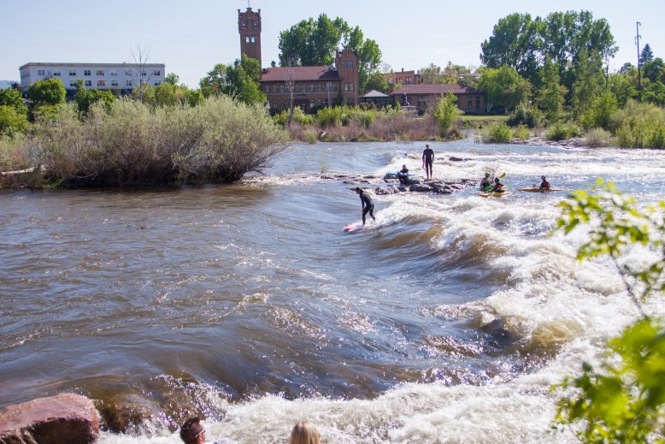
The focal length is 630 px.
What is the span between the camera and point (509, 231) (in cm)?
1922

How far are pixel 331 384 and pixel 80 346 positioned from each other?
13.5 ft

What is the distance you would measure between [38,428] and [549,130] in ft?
220

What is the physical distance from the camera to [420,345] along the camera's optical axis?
1015cm

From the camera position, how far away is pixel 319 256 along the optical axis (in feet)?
56.4

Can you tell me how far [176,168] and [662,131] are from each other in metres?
37.4

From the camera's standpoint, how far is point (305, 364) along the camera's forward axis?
31.2 ft

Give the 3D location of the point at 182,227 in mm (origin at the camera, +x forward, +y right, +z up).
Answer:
(20278, -4777, -168)

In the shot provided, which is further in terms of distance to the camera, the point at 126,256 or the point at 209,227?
the point at 209,227

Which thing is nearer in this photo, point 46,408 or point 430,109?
point 46,408

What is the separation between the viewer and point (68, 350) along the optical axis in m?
9.84

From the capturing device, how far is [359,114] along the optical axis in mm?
77400

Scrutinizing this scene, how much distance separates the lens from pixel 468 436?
7.07 metres

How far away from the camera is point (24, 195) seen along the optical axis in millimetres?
27704

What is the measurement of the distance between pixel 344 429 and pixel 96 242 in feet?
41.8

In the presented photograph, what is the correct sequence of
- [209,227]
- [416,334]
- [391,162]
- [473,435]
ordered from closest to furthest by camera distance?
[473,435]
[416,334]
[209,227]
[391,162]

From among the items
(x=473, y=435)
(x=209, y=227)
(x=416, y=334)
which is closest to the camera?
(x=473, y=435)

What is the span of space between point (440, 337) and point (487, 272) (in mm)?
4339

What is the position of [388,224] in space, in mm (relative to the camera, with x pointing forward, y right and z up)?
(21257, 1886, -89)

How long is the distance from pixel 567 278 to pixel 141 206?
16885 mm

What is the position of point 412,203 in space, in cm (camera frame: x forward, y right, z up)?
(2602, 329, 77)

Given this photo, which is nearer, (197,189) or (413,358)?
(413,358)

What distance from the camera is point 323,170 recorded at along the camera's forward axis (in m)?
38.0
